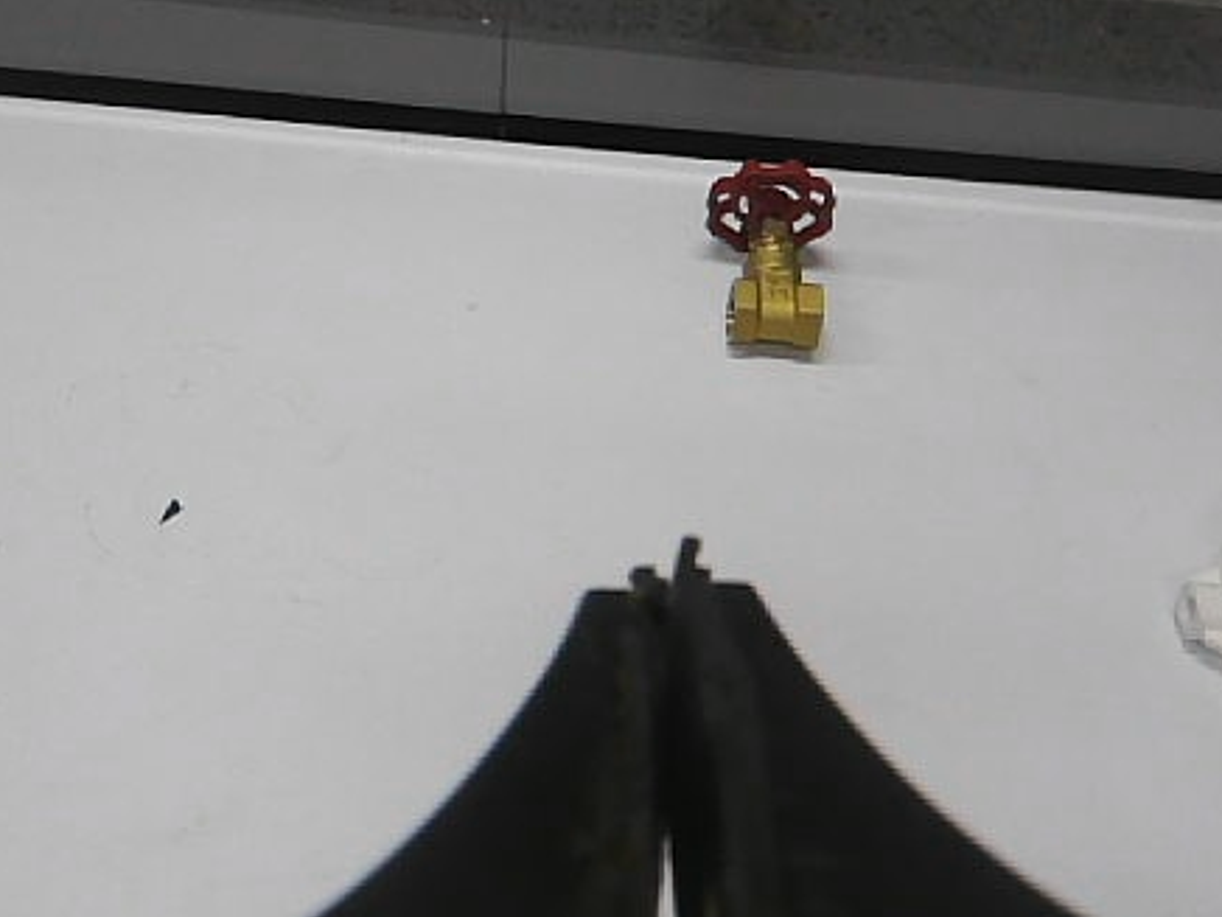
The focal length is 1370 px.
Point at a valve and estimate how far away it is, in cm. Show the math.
Pixel: (774, 206)
Edge pixels: (760, 340), (773, 163)
Span in the image = √((773 - 760)² + (340 - 163)²) = 177 px
Physical span ≈ 7.1 cm
Depth = focal length · physical span / span in the image = 1370 · 7.1 / 177 = 55.0 cm
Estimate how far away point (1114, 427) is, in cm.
51.2
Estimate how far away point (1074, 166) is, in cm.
62.3
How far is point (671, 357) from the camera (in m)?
0.517
